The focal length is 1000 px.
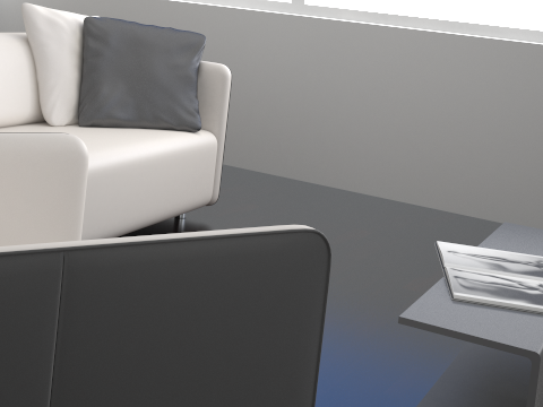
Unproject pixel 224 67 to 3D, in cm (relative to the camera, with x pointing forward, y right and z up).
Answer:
(417, -19, 57)

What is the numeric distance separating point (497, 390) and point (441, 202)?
235 cm

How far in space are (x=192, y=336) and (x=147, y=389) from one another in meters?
0.09

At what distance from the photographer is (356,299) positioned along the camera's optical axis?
3481 mm

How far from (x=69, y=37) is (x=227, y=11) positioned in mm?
1608

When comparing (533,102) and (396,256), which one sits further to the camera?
(533,102)

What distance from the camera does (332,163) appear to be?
530 cm

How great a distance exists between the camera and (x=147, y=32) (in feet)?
13.5

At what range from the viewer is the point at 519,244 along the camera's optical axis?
10.3 ft

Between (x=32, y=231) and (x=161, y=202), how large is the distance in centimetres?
181

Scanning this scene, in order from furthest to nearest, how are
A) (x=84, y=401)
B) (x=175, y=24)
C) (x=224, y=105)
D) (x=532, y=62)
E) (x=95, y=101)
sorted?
(x=175, y=24) > (x=532, y=62) > (x=224, y=105) > (x=95, y=101) > (x=84, y=401)

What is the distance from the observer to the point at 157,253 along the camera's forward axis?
1.33 meters

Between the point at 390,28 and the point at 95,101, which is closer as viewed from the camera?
the point at 95,101

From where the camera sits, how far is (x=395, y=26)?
16.8 ft

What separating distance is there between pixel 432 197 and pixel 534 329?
9.12 feet

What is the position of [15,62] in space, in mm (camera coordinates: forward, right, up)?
(3784, -995, 537)

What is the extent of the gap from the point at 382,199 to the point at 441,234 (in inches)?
25.4

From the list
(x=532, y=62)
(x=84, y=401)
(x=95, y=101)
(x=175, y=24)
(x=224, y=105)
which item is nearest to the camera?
(x=84, y=401)

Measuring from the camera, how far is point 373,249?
4.17 metres

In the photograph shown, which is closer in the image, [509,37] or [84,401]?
[84,401]

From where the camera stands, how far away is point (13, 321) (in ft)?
3.96

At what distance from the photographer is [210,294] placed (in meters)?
1.40

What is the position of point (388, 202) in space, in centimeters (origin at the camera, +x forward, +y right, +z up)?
(512, 58, 1)
